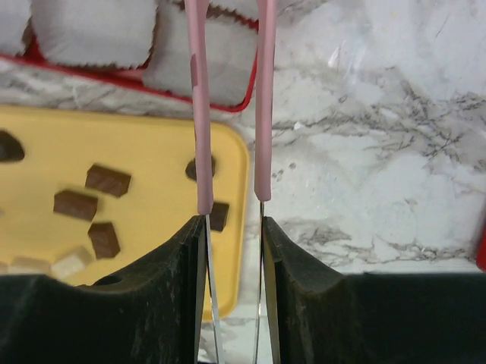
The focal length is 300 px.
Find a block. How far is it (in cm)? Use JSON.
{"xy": [78, 258], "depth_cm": 29.8}
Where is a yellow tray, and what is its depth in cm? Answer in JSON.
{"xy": [63, 142], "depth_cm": 26.7}
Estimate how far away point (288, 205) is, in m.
0.292
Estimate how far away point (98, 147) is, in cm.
26.9
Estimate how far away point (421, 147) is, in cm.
27.0
